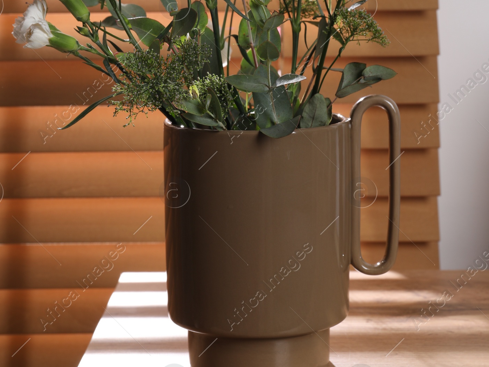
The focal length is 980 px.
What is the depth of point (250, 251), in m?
0.500
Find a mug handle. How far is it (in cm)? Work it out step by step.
Position in the image: (392, 183)
Edge pixels: (375, 274), (377, 95)
Apparent size = √((377 - 375)² + (274 - 95)²) = 179 px
Physical size ≈ 9.9 cm
Depth = focal length × physical size / apparent size = 980 × 9.9 / 179 = 54.2 cm
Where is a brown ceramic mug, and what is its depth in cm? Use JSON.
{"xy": [268, 242], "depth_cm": 50.0}
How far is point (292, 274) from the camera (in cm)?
50.4
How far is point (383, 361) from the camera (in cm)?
54.3
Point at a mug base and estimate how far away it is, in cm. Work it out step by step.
Position in the image: (259, 358)
Edge pixels: (190, 358), (328, 356)
Apparent size = √((328 - 190)² + (358 - 356)²) = 138 px
Physical size ≈ 7.2 cm
Depth = focal length × physical size / apparent size = 980 × 7.2 / 138 = 51.1 cm
